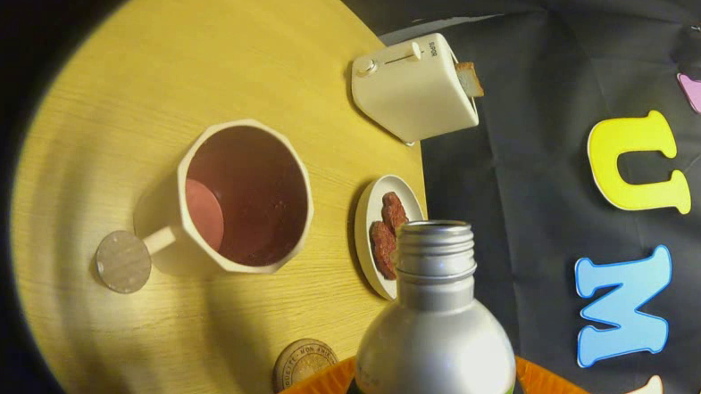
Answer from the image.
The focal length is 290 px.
How far does the surface at <648, 284> lie from the point of view of this shot in mm?
~385 mm
How far does the surface at <668, 341> lie from the point of view of this shot in mm?
~300 mm
How far does the surface at <578, 218> lie from the point of view of this shot in mm?
~523 mm
How far does the surface at <465, 143> lie from the point of view of this shot in mm?
~704 mm
How far does the surface at <509, 148> lie from the point of view of this shot in mm?
~644 mm
